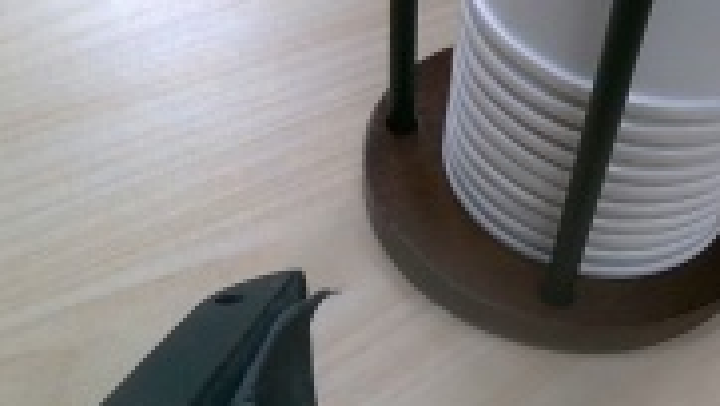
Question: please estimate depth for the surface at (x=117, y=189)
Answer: 22.4 cm

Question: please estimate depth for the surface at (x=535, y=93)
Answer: 16.9 cm

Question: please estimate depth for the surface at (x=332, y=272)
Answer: 20.7 cm

